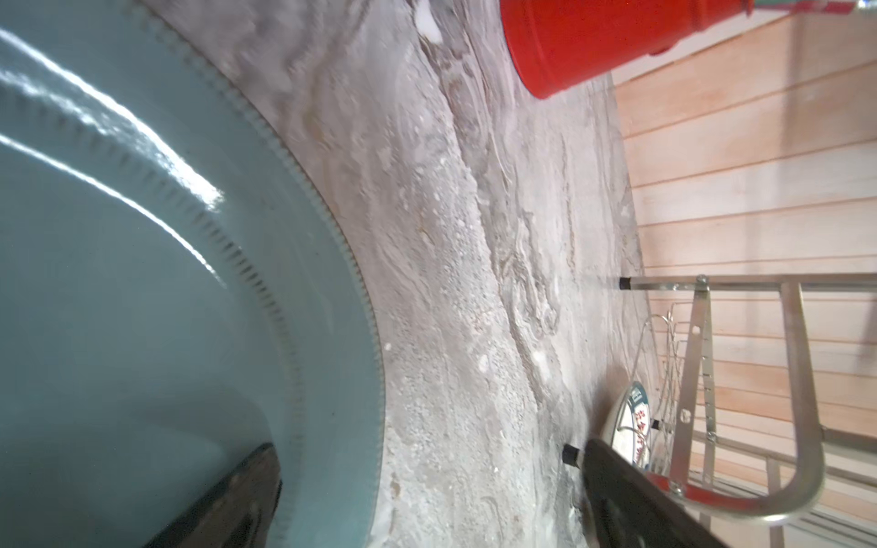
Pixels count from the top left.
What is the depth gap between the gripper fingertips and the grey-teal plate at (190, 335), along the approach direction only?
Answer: The grey-teal plate at (190, 335) is 0.4 in ahead.
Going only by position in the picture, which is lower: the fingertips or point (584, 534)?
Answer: Point (584, 534) is lower in the picture.
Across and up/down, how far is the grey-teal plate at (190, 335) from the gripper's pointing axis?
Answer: It's 2.6 in to the left and 1.4 in up in the gripper's frame.
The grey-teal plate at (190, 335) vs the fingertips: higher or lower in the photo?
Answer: The grey-teal plate at (190, 335) is higher in the photo.
